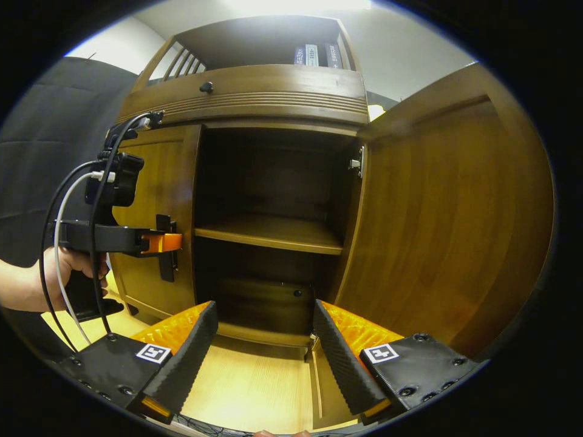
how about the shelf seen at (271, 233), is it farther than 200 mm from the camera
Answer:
yep
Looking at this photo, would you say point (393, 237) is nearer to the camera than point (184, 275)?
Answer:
yep
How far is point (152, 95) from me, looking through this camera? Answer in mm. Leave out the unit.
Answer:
263
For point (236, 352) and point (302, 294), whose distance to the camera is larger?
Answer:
point (302, 294)
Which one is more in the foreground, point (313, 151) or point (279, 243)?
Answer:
point (279, 243)
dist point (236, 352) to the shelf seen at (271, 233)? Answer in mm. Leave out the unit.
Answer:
393
